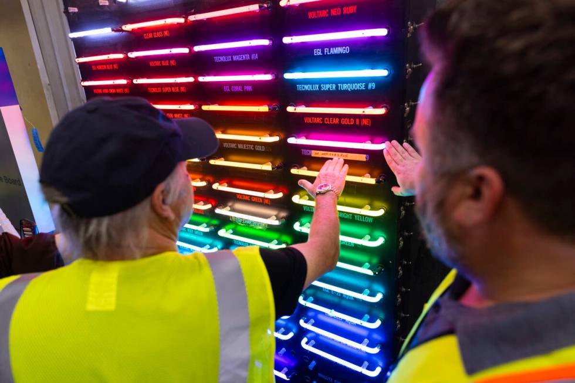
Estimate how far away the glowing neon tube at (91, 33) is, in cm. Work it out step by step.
Edges: (68, 36), (112, 30)
Real span ≈ 33.0 cm
Span in pixels = sqrt((112 - 68)^2 + (36 - 30)^2) = 44 px
Focal length ≈ 380 px
Depth = focal length * real span / span in pixels = 380 * 33.0 / 44 = 285.0 cm
